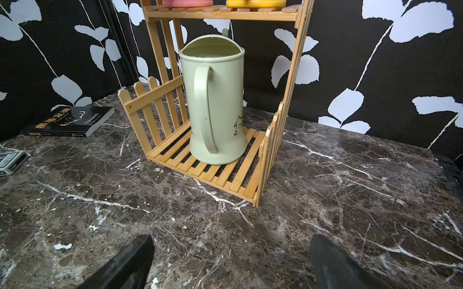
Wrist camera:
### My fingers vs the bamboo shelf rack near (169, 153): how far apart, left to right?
left: 0.150m

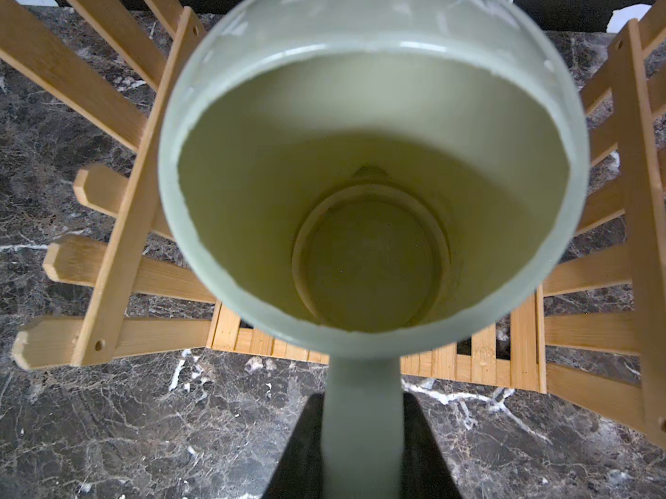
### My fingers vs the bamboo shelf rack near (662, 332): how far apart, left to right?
right: 0.138m

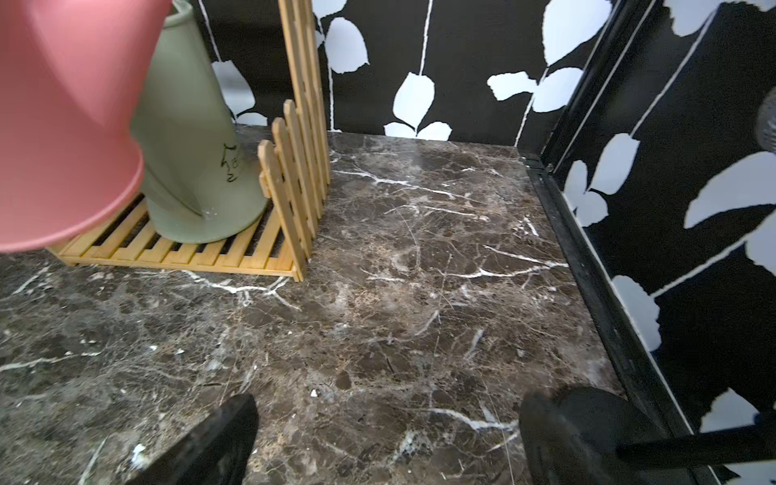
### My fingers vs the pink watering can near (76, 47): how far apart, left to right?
left: 0.137m

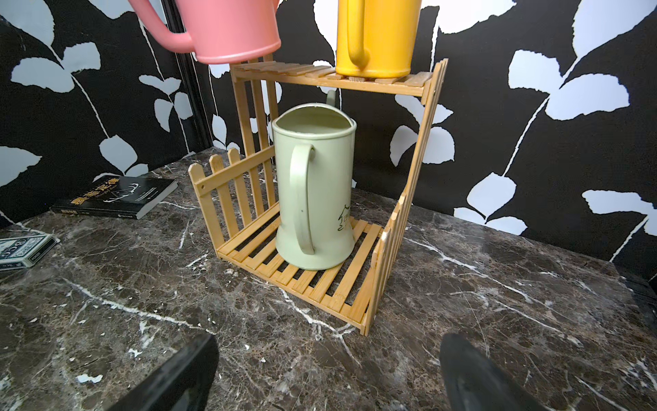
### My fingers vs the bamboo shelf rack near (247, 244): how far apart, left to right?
left: 0.151m

